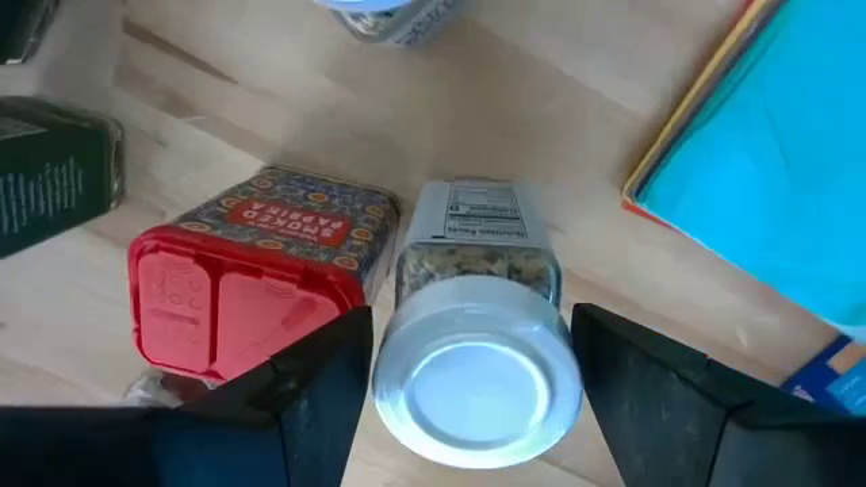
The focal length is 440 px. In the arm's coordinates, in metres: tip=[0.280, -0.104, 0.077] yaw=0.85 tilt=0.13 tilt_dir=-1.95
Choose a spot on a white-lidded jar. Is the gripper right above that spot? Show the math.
White-lidded jar: at (474, 353)
Spot straight below the gripper: (476, 323)
Error right in the picture ≈ 0.000 m
Error up in the picture ≈ 0.007 m (measured in the arm's xy plane; from this camera angle, the point appears below the landing spot)
Picture right, in the arm's axes = (cos(yaw), sin(yaw)) = (cos(0.85), sin(0.85)) = (0.660, 0.751)
Picture up, in the arm's axes = (-sin(yaw), cos(yaw)) = (-0.751, 0.660)
Move = error right × picture right + error up × picture up = 0.000 × (0.660, 0.751) + 0.007 × (-0.751, 0.660) = (-0.005, 0.005) m
Target = tip + move = (0.280, -0.104) + (-0.005, 0.005) = (0.275, -0.099) m
Length of the move = √((-0.005)² + 0.005²) = 0.007 m
Lined up (within 0.02 m)? 0.007 < 0.02, so yes
